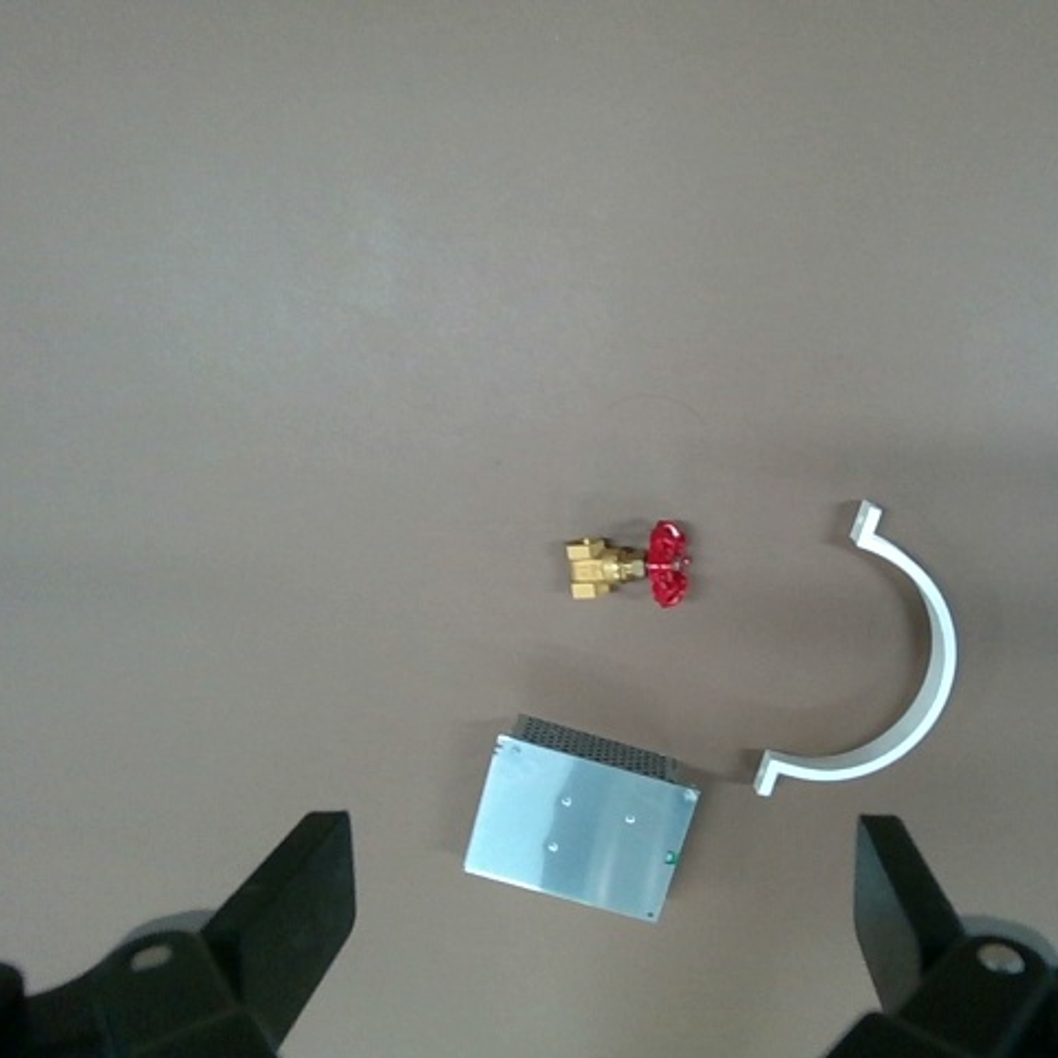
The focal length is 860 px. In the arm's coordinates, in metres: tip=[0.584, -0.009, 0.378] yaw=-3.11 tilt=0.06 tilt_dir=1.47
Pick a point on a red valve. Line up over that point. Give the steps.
Red valve: pixel (666, 556)
Where the gripper would land: (644, 558)
Error right in the image ≈ 0.013 m
Error up in the image ≈ 0.002 m
Image right, in the arm's axes = (cos(yaw), sin(yaw)) = (cos(-3.11), sin(-3.11)) = (-1.000, -0.032)
Image up, in the arm's axes = (-sin(yaw), cos(yaw)) = (0.032, -1.000)
Move = error right × image right + error up × image up = 0.013 × (-1.000, -0.032) + 0.002 × (0.032, -1.000) = (-0.013, -0.002) m
Target = tip + move = (0.584, -0.009) + (-0.013, -0.002) = (0.571, -0.011) m
Distance to move = √((-0.013)² + (-0.002)²) = 0.013 m
Lined up before the move (within 0.02 m)? 0.013 < 0.02, so yes
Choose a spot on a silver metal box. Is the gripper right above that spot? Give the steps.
Silver metal box: pixel (585, 814)
Where the gripper would land: (644, 558)
Error right in the image ≈ -0.041 m
Error up in the image ≈ -0.164 m
Image right, in the arm's axes = (cos(yaw), sin(yaw)) = (cos(-3.11), sin(-3.11)) = (-1.000, -0.032)
Image up, in the arm's axes = (-sin(yaw), cos(yaw)) = (0.032, -1.000)
Move = error right × image right + error up × image up = -0.041 × (-1.000, -0.032) + (-0.164) × (0.032, -1.000) = (0.036, 0.165) m
Target = tip + move = (0.584, -0.009) + (0.036, 0.165) = (0.620, 0.156) m
Distance to move = √(0.036² + 0.165²) = 0.169 m
Lined up (within 0.02 m)? 0.169 ≥ 0.02, so no
